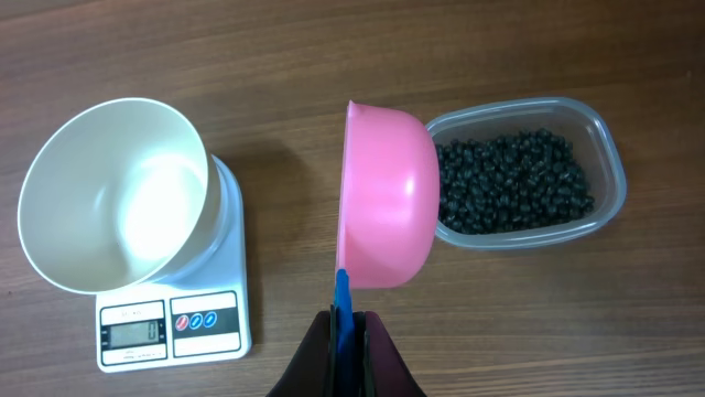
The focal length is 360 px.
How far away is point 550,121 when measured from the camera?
0.316 m

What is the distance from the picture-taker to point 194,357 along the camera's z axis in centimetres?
33.2

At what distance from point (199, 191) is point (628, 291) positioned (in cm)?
40.8

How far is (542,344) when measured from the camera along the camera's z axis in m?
0.317

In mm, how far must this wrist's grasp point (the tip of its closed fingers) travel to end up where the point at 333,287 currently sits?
262

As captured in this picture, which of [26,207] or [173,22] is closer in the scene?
[26,207]

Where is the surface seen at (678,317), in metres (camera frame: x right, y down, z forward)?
(0.289, 0.104, 0.311)

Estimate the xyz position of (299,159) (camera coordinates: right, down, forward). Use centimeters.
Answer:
(-5.4, -4.2, 39.1)

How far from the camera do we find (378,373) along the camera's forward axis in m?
0.062

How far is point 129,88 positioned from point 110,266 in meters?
0.237

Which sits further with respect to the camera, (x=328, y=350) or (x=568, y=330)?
(x=568, y=330)

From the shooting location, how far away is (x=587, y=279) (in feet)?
1.072

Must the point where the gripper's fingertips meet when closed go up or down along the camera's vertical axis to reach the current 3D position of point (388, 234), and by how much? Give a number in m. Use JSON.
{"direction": "up", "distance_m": 0.024}

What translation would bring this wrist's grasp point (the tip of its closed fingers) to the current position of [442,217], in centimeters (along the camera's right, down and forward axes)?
(7.9, -1.8, 20.7)

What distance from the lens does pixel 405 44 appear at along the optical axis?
1.358 feet

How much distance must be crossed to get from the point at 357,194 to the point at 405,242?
2.1 centimetres

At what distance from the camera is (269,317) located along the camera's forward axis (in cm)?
35.0

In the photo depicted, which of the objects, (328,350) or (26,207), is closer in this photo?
(328,350)

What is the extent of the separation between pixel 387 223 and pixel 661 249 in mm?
354

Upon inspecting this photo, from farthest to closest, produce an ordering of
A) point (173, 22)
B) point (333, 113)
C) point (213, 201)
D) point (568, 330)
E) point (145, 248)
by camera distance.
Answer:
point (173, 22) > point (333, 113) > point (145, 248) > point (568, 330) > point (213, 201)

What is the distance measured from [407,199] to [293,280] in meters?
0.272

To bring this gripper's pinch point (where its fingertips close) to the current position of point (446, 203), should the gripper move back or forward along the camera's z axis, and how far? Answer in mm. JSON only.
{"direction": "forward", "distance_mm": 206}

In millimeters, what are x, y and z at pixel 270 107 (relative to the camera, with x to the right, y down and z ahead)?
(-90, -104, 412)

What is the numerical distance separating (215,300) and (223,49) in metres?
0.302

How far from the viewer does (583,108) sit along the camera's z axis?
0.293m

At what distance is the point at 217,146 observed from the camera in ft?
1.334

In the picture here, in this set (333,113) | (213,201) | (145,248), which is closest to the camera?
(213,201)
